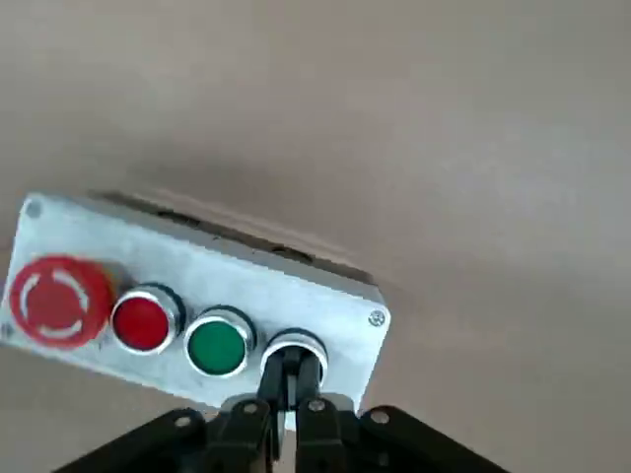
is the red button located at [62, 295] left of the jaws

Yes.

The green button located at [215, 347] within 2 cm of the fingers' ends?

No.

